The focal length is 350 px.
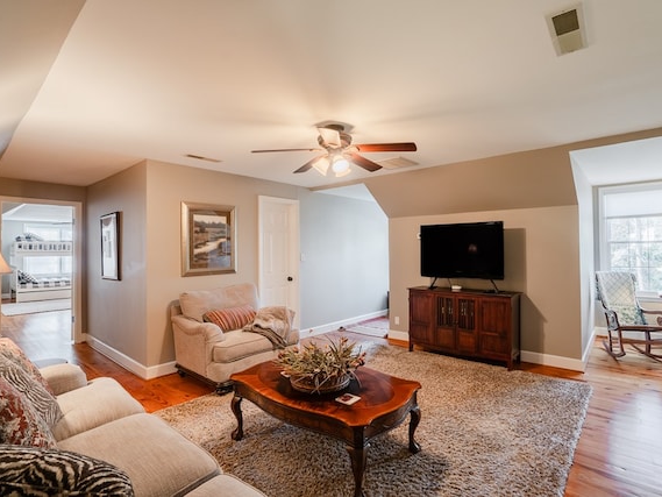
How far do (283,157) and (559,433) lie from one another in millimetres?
3552

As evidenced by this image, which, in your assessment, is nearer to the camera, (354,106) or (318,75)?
(318,75)

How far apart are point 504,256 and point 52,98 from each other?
464 centimetres

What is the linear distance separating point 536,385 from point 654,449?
1.09m

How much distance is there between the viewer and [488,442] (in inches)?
95.3

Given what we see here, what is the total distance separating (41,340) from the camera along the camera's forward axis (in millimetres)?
5856

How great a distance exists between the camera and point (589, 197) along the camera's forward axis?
4.88m

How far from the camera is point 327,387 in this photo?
2.18 meters

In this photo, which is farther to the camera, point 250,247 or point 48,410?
point 250,247

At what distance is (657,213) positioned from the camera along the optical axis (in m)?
4.81

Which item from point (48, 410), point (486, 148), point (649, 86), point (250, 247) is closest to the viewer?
point (48, 410)

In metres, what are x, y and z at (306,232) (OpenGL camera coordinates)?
(-0.38, 0.26, -5.60)

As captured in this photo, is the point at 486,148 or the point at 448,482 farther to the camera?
the point at 486,148

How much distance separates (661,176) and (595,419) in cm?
388

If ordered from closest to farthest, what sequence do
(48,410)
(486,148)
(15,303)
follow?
(48,410), (486,148), (15,303)

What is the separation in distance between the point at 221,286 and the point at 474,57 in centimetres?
378

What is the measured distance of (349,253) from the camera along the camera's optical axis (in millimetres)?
6369

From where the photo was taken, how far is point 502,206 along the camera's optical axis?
434cm

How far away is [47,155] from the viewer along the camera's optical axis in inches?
149

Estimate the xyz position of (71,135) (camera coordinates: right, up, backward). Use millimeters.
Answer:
(-2269, 991, -3151)

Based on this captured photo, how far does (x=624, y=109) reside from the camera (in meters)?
2.50

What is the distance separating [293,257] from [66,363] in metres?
3.21

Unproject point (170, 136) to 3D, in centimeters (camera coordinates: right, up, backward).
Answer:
(-144, 101, -319)
